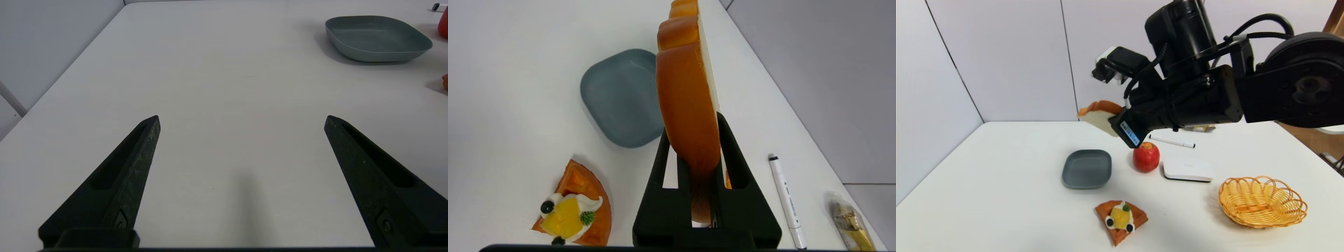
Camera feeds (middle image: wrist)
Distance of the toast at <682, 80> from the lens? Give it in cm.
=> The toast at <682, 80> sits about 7.9 centimetres away.
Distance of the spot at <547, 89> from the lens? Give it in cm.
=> The spot at <547, 89> sits about 31.0 centimetres away.
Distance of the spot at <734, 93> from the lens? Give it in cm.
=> The spot at <734, 93> sits about 40.7 centimetres away.
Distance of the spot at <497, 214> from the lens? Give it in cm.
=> The spot at <497, 214> sits about 26.0 centimetres away.
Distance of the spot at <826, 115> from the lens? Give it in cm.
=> The spot at <826, 115> sits about 39.0 centimetres away.
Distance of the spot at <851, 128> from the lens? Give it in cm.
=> The spot at <851, 128> sits about 36.5 centimetres away.
